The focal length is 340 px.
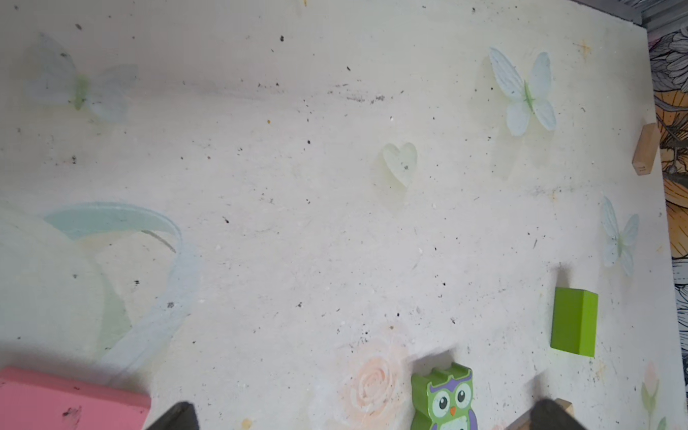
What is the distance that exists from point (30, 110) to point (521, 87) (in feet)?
1.252

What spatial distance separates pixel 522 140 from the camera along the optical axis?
0.343 m

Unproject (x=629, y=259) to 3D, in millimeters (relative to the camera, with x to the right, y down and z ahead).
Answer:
(389, 56, 438)

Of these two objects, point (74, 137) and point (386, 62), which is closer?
point (74, 137)

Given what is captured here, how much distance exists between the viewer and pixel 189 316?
0.632 ft

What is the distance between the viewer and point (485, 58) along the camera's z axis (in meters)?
0.324

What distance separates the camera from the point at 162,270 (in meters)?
0.188

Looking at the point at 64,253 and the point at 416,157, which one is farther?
the point at 416,157

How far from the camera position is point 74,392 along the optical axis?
0.156 metres

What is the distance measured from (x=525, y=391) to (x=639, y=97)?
17.57 inches

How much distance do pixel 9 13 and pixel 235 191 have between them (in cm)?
12.0

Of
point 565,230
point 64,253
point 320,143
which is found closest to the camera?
point 64,253

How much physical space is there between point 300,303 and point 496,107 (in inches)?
10.04

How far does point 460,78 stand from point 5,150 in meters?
0.305

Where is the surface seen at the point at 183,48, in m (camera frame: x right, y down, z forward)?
(-0.089, -0.087, 0.202)

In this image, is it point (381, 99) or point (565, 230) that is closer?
point (381, 99)

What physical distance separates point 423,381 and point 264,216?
16.1 centimetres

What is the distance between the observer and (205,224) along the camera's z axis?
0.655 feet

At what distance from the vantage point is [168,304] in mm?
188

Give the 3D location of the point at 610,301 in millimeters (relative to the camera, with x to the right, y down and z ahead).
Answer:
(337, 102, 407)

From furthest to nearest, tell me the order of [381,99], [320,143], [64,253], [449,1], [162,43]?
[449,1]
[381,99]
[320,143]
[162,43]
[64,253]

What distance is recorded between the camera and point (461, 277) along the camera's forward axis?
0.947 feet

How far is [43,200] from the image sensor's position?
169 mm
